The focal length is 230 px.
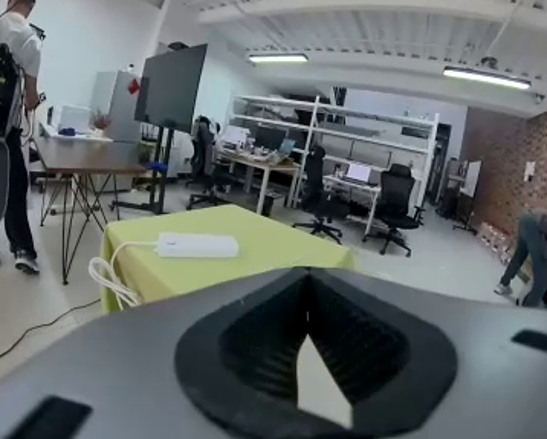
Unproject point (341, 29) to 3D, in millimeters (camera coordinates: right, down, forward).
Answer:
(913, -2614, 2413)

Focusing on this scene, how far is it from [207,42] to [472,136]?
6.62 m

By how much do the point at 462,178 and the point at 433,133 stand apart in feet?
11.82

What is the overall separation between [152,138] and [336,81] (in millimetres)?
3268

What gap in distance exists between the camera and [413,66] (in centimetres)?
258.4

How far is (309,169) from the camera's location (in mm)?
2623

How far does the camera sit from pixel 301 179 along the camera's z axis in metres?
3.79

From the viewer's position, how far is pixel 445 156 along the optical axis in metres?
4.95

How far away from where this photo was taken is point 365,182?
3.09 metres

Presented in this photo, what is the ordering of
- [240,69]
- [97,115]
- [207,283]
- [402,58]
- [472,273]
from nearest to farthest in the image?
[207,283], [97,115], [472,273], [402,58], [240,69]

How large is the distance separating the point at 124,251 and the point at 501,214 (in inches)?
196.71

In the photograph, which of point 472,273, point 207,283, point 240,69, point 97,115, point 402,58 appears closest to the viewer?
point 207,283

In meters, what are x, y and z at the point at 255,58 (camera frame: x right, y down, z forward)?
(-0.367, -2.672, 3.286)

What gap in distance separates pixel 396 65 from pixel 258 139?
2.57m

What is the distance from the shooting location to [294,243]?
0.83 meters

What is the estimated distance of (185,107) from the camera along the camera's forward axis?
5.235ft

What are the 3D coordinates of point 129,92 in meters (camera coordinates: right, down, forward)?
(-1.767, -1.389, 2.262)

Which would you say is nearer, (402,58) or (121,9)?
(121,9)

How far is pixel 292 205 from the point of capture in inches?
152.67

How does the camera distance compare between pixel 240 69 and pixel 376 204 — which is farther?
pixel 240 69

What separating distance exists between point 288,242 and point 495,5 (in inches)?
103.80

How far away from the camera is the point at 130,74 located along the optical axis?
216.4cm

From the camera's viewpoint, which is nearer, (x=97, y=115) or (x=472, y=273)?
(x=97, y=115)
